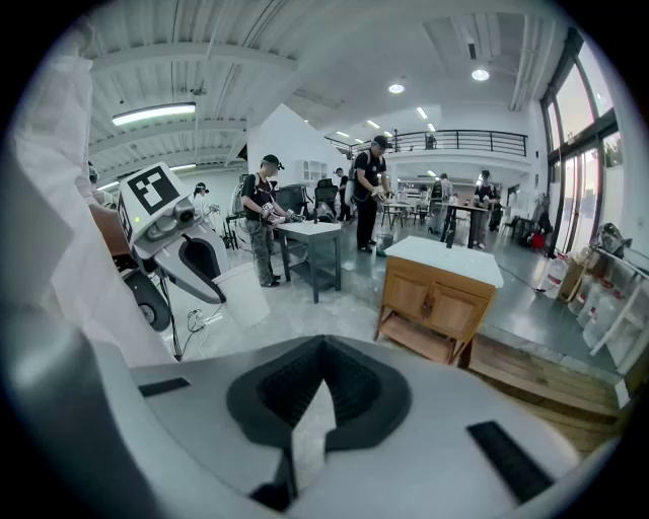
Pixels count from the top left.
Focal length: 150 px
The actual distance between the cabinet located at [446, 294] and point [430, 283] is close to 101 millimetres.
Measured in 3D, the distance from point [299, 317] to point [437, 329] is 1179 millimetres.
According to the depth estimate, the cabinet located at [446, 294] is 646 millimetres from the camera.
